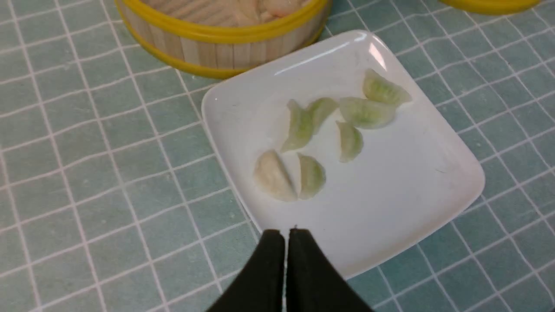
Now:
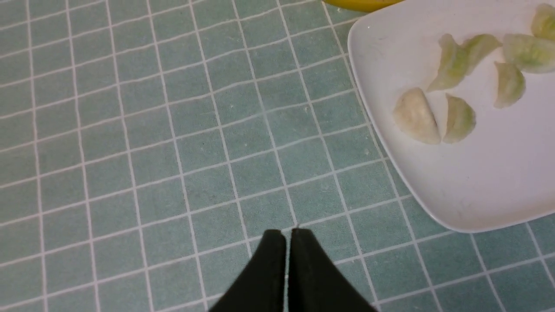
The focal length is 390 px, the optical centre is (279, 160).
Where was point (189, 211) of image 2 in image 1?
[40, 306]
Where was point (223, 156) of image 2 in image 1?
[78, 237]
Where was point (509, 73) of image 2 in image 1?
[347, 131]
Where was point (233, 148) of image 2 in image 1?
[89, 227]
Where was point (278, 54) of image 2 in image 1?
[134, 123]
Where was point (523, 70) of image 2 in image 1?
[359, 127]
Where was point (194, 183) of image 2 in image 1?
[45, 272]
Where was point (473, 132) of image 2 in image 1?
[325, 187]
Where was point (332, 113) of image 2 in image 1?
[195, 179]
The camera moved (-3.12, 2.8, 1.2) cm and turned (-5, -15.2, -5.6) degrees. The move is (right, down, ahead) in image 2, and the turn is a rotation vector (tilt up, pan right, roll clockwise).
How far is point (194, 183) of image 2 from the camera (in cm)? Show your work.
Match in image 1: (45, 272)
Lens distortion: small
Corrected for the turn = (45, 272) rotated by (5, 15.2, 5.6) degrees = (165, 210)
Disparity in x = 165 - 194 = -29 px
Pixels from centre = 165 - 279 = -114 px
Depth = (focal length * move right - pixels from centre * move ahead) / disparity = (390 * (-3.12) - (-114) * 1.2) / (-29) = (-1216.8 - (-136.8)) / (-29) = -1080 / (-29) = 37.2 cm
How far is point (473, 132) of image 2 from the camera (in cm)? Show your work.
Match in image 1: (325, 187)
Lens distortion: small
Corrected for the turn = (325, 187) rotated by (5, 15.2, 5.6) degrees = (434, 163)
Disparity in x = 434 - 473 = -39 px
Pixels from centre = 434 - 279 = 155 px
Depth = (focal length * move right - pixels from centre * move ahead) / disparity = (390 * (-3.12) - 155 * 1.2) / (-39) = (-1216.8 - 186) / (-39) = -1402.8 / (-39) = 36.0 cm
